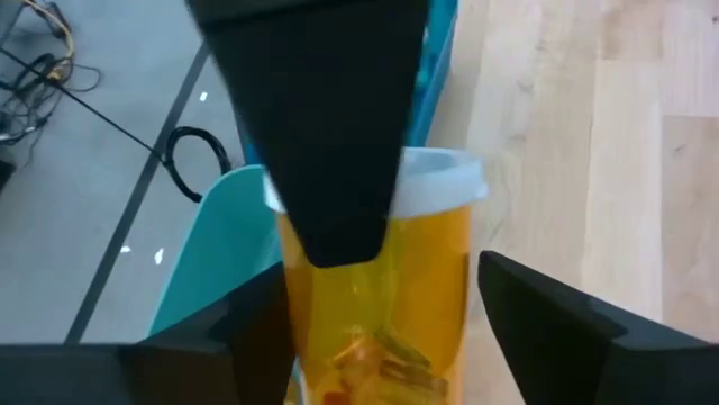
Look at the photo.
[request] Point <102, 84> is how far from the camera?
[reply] around 1.785 m
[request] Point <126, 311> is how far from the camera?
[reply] around 1.312 m
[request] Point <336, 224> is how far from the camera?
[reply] around 0.056 m
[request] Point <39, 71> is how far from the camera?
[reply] around 1.899 m
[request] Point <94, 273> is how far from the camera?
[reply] around 1.405 m
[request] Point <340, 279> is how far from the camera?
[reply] around 0.071 m
